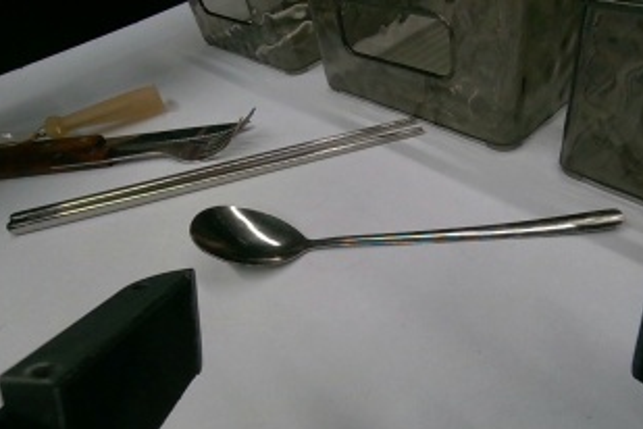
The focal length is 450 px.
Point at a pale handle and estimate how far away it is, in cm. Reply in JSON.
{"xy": [136, 105], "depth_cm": 32.6}
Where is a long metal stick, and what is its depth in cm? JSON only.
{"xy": [34, 219], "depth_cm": 25.7}
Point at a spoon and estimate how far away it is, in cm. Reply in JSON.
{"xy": [236, 234], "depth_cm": 19.8}
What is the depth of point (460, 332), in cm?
16.2
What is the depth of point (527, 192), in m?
0.205
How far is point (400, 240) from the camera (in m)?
0.198
